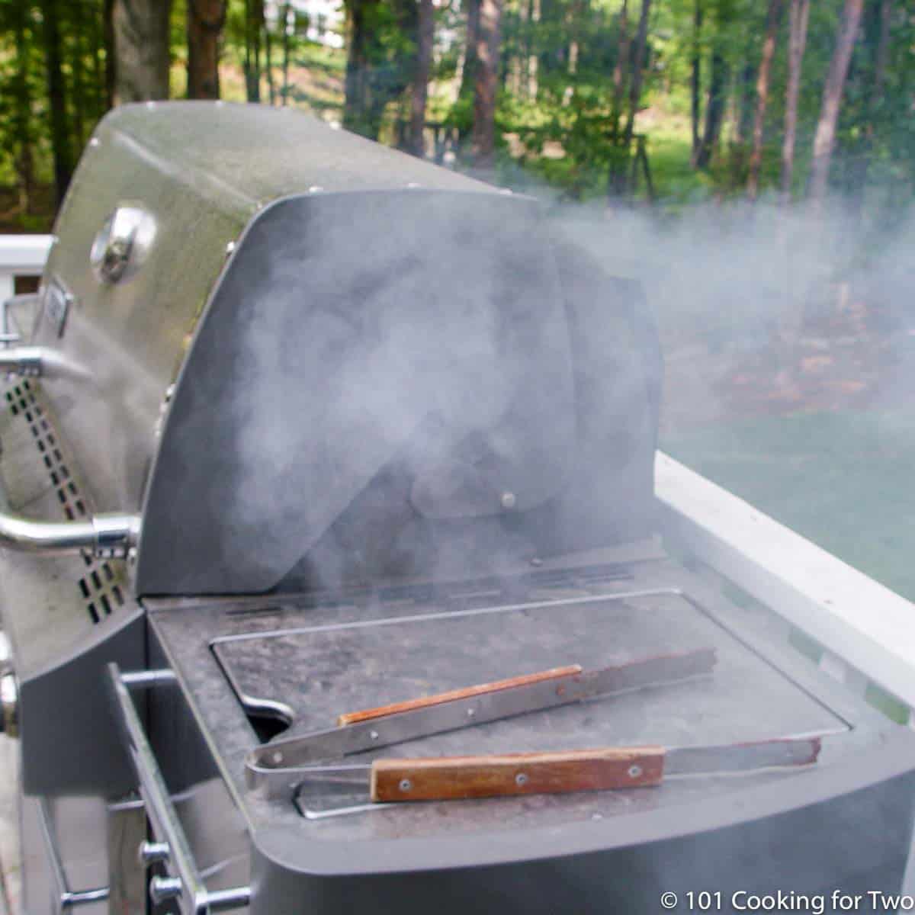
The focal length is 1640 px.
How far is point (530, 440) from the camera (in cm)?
143.8
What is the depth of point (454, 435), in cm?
140.5
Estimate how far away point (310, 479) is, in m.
1.364
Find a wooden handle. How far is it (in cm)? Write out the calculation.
Pixel: (516, 774)
Endpoints: (374, 782), (662, 765)
Span in the image = √((662 - 374)² + (782 - 765)²) = 289 px
Actual span ≈ 19.5 cm
Depth = focal length · actual span / span in the image = 1640 · 19.5 / 289 = 110.7 cm
